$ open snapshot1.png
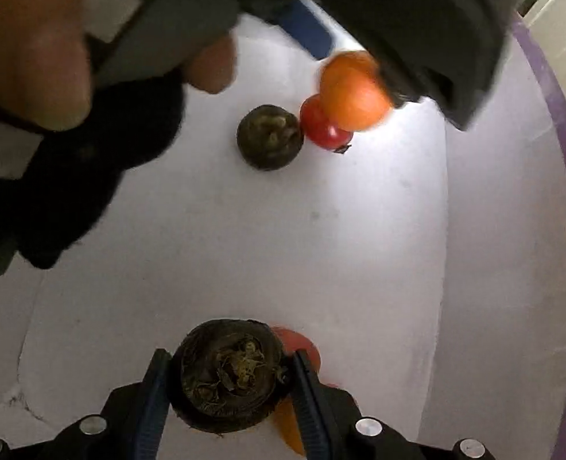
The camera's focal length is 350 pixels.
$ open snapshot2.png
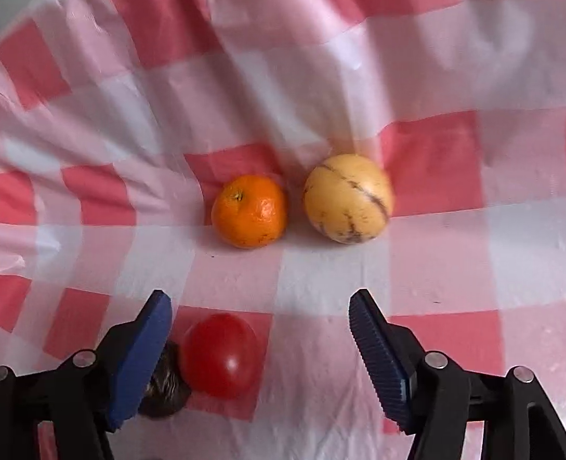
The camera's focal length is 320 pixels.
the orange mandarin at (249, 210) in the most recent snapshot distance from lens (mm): 164
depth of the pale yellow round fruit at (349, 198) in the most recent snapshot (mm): 142
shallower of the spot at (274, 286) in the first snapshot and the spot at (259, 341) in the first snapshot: spot at (259, 341) in the first snapshot
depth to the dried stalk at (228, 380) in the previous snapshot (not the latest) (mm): 102
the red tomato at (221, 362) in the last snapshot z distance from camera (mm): 120
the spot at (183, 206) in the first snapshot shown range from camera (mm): 196
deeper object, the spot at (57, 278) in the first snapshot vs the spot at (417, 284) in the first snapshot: spot at (417, 284) in the first snapshot
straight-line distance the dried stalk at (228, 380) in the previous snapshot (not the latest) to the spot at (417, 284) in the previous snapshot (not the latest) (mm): 146
